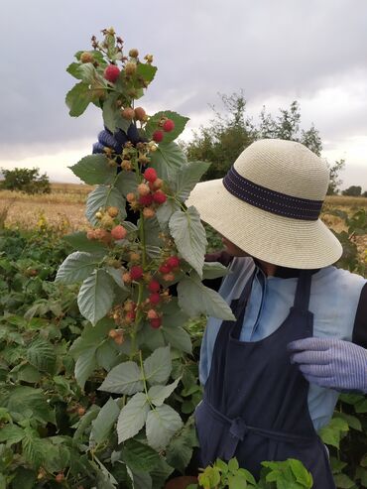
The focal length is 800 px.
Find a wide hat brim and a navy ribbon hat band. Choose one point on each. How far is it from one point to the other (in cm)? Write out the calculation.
Wide hat brim: at (265, 230), depth ≈ 170.0 cm
Navy ribbon hat band: at (271, 198), depth ≈ 171.6 cm
Gap in the image plane ≈ 7.0 cm
Depth gap = 171.6 - 170.0 = 1.6 cm
Total distance = sqrt(gap in the image plane^2 + depth gap^2) = sqrt(7.0^2 + 1.6^2) = 7.2 cm
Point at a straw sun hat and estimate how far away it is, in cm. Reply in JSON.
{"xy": [272, 204], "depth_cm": 171.6}
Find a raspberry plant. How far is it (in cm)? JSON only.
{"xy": [136, 271], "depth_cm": 143.1}
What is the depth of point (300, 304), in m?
1.74
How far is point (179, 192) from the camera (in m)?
1.44
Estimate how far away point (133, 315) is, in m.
1.47
